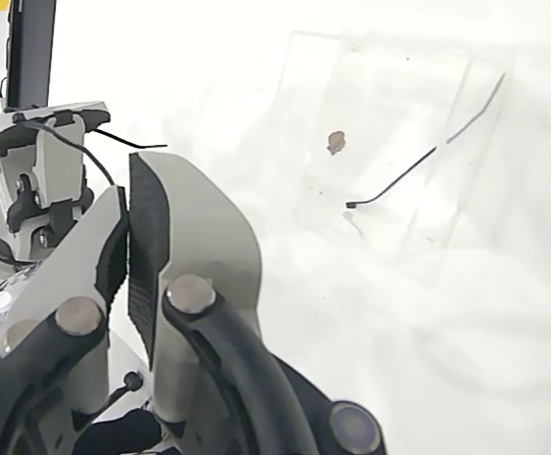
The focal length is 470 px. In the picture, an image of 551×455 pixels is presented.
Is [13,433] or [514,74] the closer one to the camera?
[13,433]

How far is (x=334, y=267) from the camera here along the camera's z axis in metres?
0.309

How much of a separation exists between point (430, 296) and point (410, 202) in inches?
1.90

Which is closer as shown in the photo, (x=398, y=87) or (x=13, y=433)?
(x=13, y=433)

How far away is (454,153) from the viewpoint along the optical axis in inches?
10.04

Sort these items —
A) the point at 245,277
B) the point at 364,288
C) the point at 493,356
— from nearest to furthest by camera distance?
the point at 245,277
the point at 493,356
the point at 364,288

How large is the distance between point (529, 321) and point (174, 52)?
0.295 meters

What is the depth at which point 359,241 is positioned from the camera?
29.5 cm

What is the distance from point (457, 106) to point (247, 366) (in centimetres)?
21.0

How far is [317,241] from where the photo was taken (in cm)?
31.3

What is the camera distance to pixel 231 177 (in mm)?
355

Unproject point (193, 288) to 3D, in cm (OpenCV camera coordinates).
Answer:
(-1.5, 1.1, 8.8)

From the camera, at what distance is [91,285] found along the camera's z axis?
89mm

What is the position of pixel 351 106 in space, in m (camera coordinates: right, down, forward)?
(0.044, -0.069, 0.285)

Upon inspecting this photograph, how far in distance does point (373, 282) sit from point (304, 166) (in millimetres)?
77

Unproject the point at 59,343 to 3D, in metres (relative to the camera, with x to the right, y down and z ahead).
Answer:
(-0.035, 0.020, 0.076)

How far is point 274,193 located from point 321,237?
4.4cm

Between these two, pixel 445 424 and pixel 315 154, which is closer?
pixel 445 424

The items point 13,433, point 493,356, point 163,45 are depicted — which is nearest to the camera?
point 13,433

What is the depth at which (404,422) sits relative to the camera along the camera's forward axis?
0.293 m

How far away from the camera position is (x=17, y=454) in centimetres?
6.6

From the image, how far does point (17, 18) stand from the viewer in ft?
3.033

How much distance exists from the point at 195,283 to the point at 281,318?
257mm
